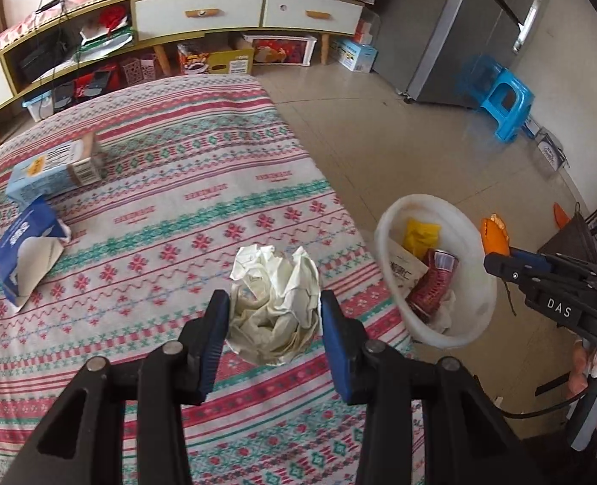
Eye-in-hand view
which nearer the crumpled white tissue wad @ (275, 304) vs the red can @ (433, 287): the crumpled white tissue wad
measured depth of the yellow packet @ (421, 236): 335 mm
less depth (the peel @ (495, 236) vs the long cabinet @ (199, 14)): the peel
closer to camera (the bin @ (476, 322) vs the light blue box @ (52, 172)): the light blue box
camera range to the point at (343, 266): 229 mm
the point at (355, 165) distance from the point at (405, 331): 644 mm
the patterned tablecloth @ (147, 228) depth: 199 mm
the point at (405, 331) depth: 211 mm
